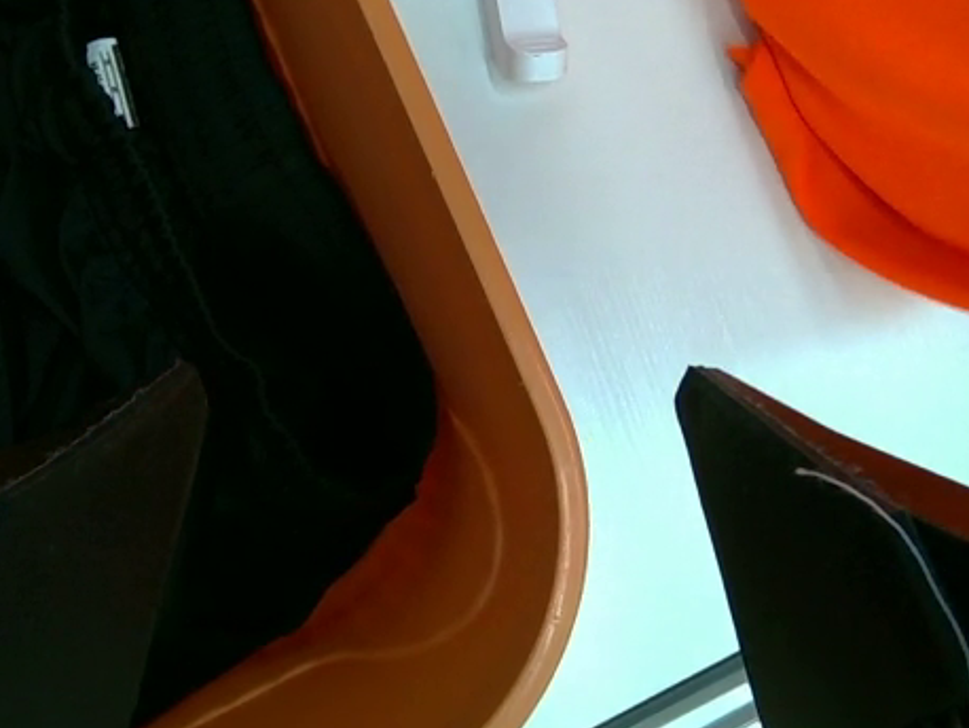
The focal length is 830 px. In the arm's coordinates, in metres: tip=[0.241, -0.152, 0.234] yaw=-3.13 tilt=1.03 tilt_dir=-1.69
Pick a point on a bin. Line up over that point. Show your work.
Bin: at (422, 663)
Spot straight below the gripper: (366, 394)
Error right in the image ≈ 0.017 m
Error up in the image ≈ -0.079 m
Image right, in the arm's axes = (cos(yaw), sin(yaw)) = (cos(-3.13), sin(-3.13)) = (-1.000, -0.012)
Image up, in the arm's axes = (-sin(yaw), cos(yaw)) = (0.012, -1.000)
Move = error right × image right + error up × image up = 0.017 × (-1.000, -0.012) + (-0.079) × (0.012, -1.000) = (-0.018, 0.079) m
New position = tip + move = (0.241, -0.152) + (-0.018, 0.079) = (0.223, -0.073) m
Distance to move = √((-0.018)² + 0.079²) = 0.081 m
Lined up to begin with (within 0.02 m)? 0.081 ≥ 0.02, so no
